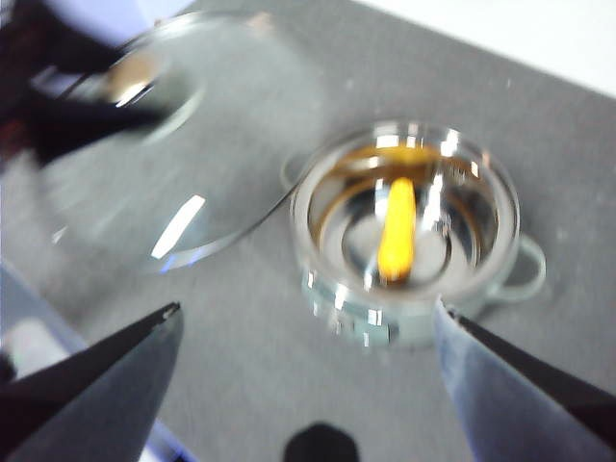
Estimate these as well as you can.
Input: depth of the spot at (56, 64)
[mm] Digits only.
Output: 342
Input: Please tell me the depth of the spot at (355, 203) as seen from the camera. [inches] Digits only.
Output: 21.7
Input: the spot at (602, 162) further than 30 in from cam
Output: no
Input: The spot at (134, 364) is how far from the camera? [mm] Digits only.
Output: 97
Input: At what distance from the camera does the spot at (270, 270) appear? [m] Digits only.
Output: 0.586
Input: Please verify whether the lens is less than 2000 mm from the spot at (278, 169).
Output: yes
